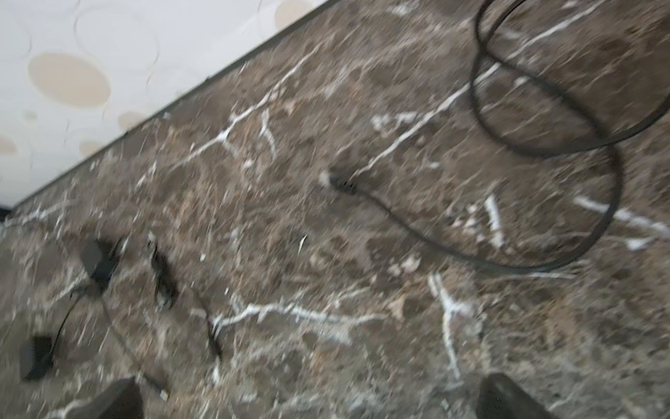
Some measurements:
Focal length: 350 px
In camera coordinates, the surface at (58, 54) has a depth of 18 in.
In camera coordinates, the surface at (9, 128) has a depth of 22 in.
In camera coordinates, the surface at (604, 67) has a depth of 11 in.
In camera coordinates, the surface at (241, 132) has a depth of 17 in.
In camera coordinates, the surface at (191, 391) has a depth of 14 in.
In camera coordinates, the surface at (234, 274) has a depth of 15 in.
